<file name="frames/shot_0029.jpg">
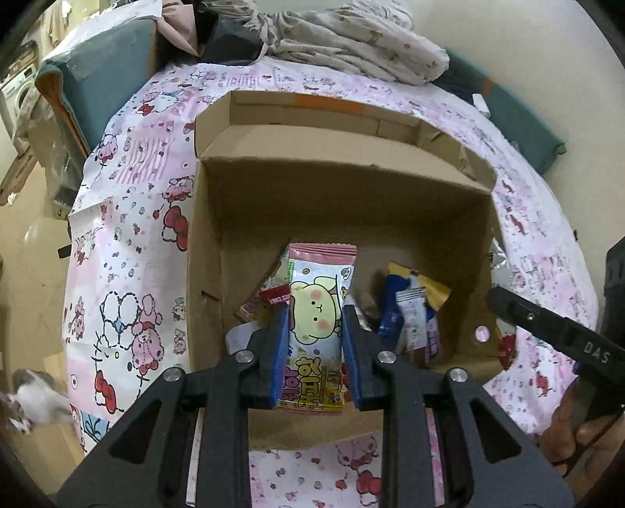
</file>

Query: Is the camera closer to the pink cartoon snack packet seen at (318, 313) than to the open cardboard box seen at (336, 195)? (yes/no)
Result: Yes
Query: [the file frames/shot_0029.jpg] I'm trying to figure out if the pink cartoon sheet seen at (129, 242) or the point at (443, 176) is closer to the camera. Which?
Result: The point at (443, 176)
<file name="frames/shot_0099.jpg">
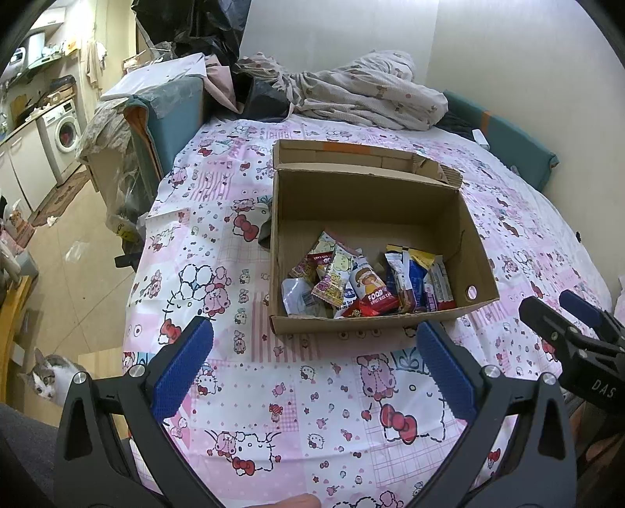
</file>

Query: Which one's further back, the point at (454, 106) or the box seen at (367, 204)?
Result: The point at (454, 106)
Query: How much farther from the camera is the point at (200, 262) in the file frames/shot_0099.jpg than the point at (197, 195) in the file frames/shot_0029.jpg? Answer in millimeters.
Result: 206 mm
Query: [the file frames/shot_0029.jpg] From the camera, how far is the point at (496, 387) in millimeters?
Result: 223 mm
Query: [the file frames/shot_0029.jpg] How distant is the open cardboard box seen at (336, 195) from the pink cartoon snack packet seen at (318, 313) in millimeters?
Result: 118 mm
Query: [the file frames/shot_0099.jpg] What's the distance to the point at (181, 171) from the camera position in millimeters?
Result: 479 mm
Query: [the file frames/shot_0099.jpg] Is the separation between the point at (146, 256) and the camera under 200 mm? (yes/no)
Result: No
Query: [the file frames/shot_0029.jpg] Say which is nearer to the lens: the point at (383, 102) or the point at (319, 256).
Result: The point at (319, 256)
